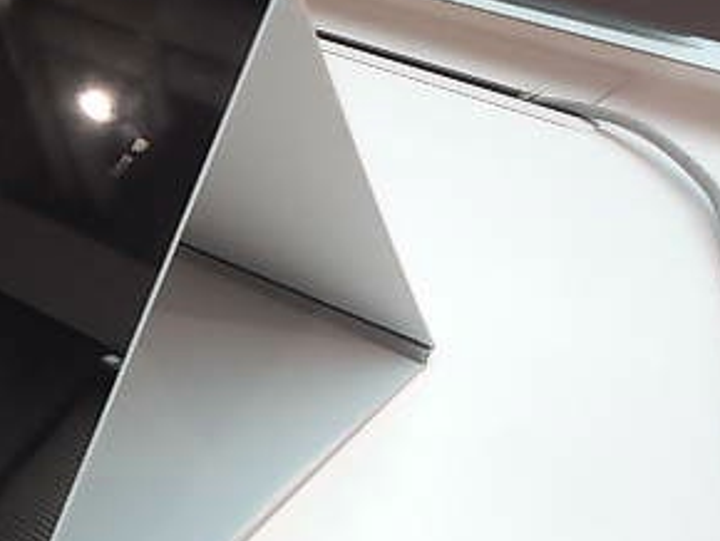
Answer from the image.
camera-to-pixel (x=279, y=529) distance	12.8in.
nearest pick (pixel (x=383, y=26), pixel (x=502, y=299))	Pixel (x=502, y=299).
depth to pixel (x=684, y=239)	20.4in.
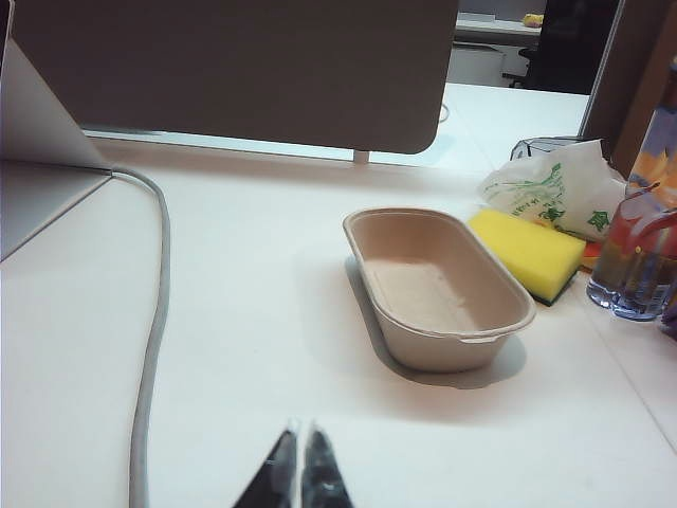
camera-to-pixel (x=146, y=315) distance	13.9in.
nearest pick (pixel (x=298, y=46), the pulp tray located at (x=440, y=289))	The pulp tray located at (x=440, y=289).
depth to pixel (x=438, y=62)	22.2in.
